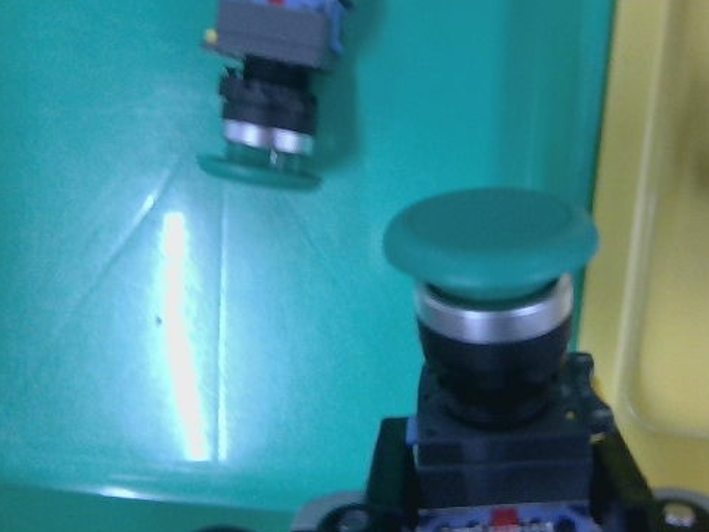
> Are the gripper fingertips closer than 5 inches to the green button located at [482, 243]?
yes
